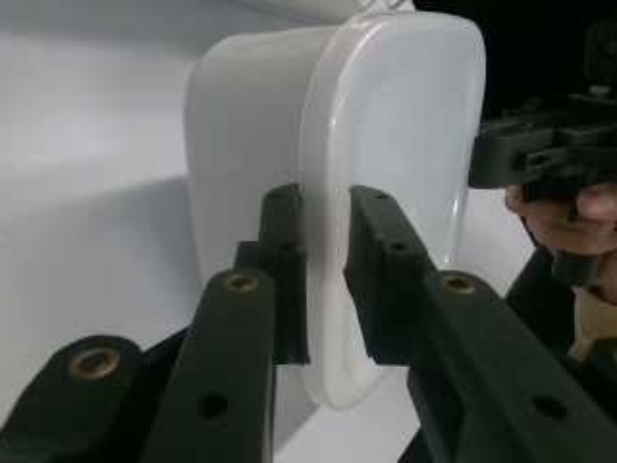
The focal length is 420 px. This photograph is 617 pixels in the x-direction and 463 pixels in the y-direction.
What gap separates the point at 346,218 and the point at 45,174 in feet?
0.363

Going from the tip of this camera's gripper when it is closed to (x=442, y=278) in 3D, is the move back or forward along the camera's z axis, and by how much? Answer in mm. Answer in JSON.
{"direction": "back", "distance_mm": 35}

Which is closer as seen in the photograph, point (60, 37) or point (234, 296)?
point (234, 296)

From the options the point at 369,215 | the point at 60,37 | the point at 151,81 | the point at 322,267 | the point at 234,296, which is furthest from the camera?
the point at 151,81

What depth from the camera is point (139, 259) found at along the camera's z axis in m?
0.162

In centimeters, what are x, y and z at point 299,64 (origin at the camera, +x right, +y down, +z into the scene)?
(-0.3, -4.9, 12.3)

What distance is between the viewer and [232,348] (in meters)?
0.059

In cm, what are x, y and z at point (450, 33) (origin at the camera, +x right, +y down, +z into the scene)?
(5.2, -7.2, 15.3)

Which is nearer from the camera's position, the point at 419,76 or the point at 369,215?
the point at 369,215

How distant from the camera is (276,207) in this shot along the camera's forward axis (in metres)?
0.101

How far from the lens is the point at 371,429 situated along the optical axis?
22.3 centimetres

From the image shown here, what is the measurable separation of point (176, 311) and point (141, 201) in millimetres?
48

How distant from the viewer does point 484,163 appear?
0.612ft

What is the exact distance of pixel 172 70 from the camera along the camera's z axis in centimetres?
21.3

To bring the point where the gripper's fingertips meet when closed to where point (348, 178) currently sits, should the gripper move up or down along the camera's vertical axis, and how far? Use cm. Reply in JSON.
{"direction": "up", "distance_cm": 2.1}

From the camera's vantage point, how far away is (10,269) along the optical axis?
0.128m

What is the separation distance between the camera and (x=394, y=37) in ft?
0.397

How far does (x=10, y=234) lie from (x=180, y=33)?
0.484 feet

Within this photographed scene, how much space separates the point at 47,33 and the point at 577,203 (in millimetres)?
253

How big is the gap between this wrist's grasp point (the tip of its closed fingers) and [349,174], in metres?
0.024

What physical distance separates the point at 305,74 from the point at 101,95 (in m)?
0.106

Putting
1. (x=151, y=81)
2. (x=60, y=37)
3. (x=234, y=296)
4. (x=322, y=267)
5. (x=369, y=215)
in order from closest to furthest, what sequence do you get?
(x=234, y=296) < (x=369, y=215) < (x=322, y=267) < (x=60, y=37) < (x=151, y=81)

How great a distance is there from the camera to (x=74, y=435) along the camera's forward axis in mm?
47

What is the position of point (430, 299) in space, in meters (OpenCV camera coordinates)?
(0.021, 0.012, 0.072)

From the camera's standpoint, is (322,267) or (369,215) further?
(322,267)

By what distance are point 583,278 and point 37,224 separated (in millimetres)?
284

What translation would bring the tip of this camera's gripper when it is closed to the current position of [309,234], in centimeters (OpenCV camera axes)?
(-0.7, -0.6, 0.7)
